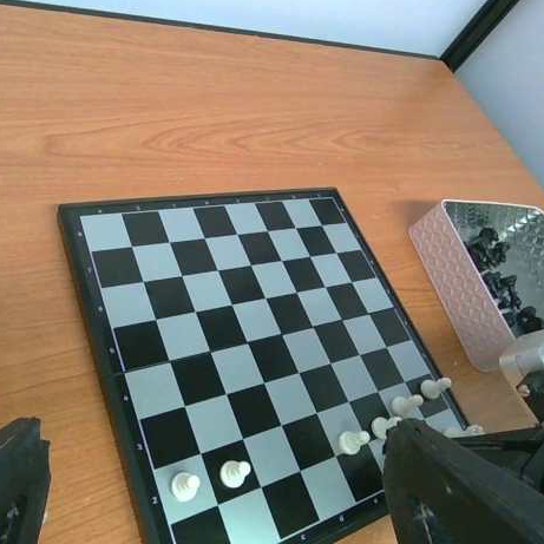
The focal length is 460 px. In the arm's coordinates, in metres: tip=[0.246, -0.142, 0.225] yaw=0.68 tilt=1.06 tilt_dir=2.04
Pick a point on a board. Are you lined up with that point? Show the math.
Board: pixel (253, 335)
Going straight down, the gripper lands at: (87, 536)
Gap right in the picture ≈ 0.102 m
Gap up in the picture ≈ 0.137 m
Picture right, in the arm's axes = (cos(yaw), sin(yaw)) = (cos(0.68), sin(0.68)) = (0.778, 0.629)
Picture up, in the arm's axes = (-sin(yaw), cos(yaw)) = (-0.629, 0.778)
Move = gap right · picture right + gap up · picture up = 0.102 · (0.778, 0.629) + 0.137 · (-0.629, 0.778) = (-0.007, 0.171) m
Goal = tip + move = (0.246, -0.142) + (-0.007, 0.171) = (0.239, 0.029) m
Length of the move = √((-0.007)² + 0.171²) = 0.171 m
Lined up (within 0.02 m)? 0.171 ≥ 0.02, so no
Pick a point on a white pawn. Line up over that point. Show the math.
White pawn: pixel (234, 471)
Going straight down, the gripper lands at: (87, 536)
Gap right in the picture ≈ 0.081 m
Gap up in the picture ≈ 0.037 m
Picture right, in the arm's axes = (cos(yaw), sin(yaw)) = (cos(0.68), sin(0.68)) = (0.778, 0.629)
Picture up, in the arm's axes = (-sin(yaw), cos(yaw)) = (-0.629, 0.778)
Move = gap right · picture right + gap up · picture up = 0.081 · (0.778, 0.629) + 0.037 · (-0.629, 0.778) = (0.040, 0.080) m
Goal = tip + move = (0.246, -0.142) + (0.040, 0.080) = (0.286, -0.062) m
Length of the move = √(0.040² + 0.080²) = 0.089 m
Already lined up (within 0.02 m)? 0.089 ≥ 0.02, so no
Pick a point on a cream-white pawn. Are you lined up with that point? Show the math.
Cream-white pawn: pixel (431, 388)
Going straight down, the gripper lands at: (87, 536)
Gap right in the picture ≈ 0.258 m
Gap up in the picture ≈ 0.113 m
Picture right, in the arm's axes = (cos(yaw), sin(yaw)) = (cos(0.68), sin(0.68)) = (0.778, 0.629)
Picture up, in the arm's axes = (-sin(yaw), cos(yaw)) = (-0.629, 0.778)
Move = gap right · picture right + gap up · picture up = 0.258 · (0.778, 0.629) + 0.113 · (-0.629, 0.778) = (0.130, 0.250) m
Goal = tip + move = (0.246, -0.142) + (0.130, 0.250) = (0.376, 0.108) m
Length of the move = √(0.130² + 0.250²) = 0.282 m
Lined up (within 0.02 m)? 0.282 ≥ 0.02, so no
